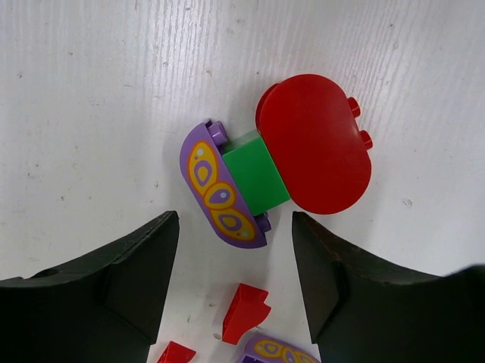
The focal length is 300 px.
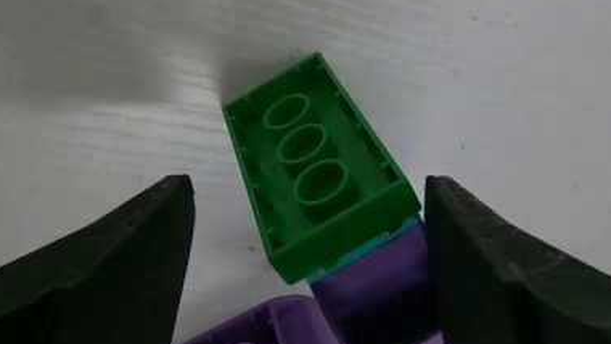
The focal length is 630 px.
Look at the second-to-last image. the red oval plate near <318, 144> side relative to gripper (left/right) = right
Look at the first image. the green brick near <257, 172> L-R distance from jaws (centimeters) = right by 1
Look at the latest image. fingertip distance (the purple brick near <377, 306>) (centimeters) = 3
